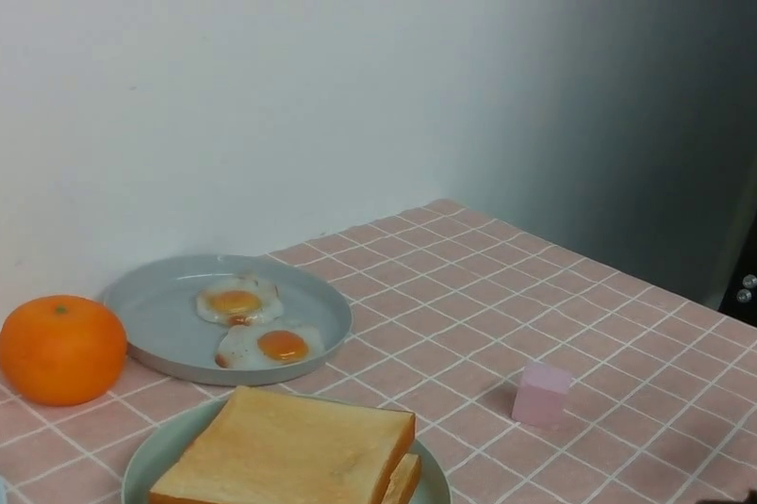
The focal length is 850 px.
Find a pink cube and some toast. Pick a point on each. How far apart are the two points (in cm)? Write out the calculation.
Pink cube: at (545, 382), depth ≈ 64.7 cm
Toast: at (281, 474), depth ≈ 49.4 cm
Difference in the image plane ≈ 18.3 cm
Depth difference = 64.7 − 49.4 = 15.3 cm
Straight-line distance = √(difference in the image plane² + depth difference²) = √(18.3² + 15.3²) = 23.9 cm
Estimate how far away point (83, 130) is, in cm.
60.8
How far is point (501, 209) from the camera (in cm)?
109.1
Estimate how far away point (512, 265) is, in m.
0.928
